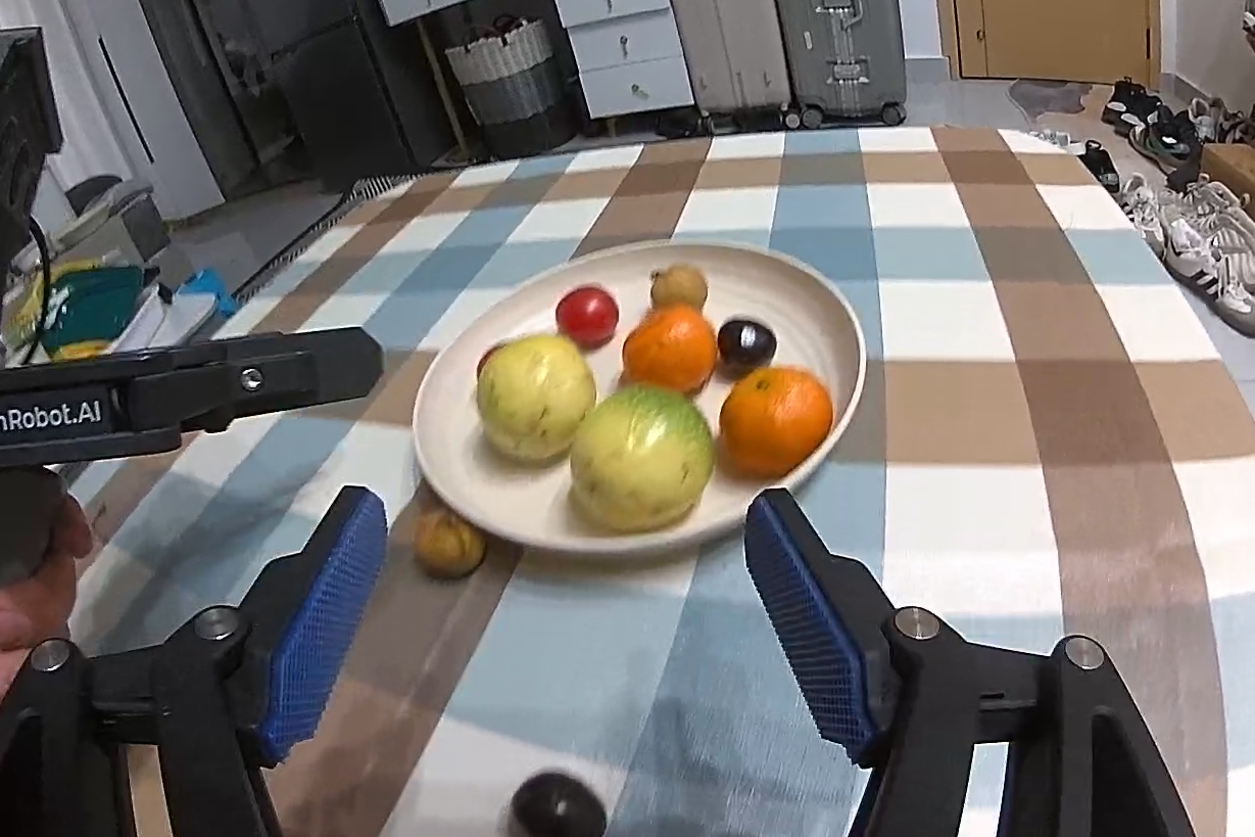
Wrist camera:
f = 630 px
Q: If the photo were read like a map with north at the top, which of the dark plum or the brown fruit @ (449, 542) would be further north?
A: the brown fruit
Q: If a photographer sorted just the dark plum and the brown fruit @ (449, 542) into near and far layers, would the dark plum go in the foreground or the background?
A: the foreground
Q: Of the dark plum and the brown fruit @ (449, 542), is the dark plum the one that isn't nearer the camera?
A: no
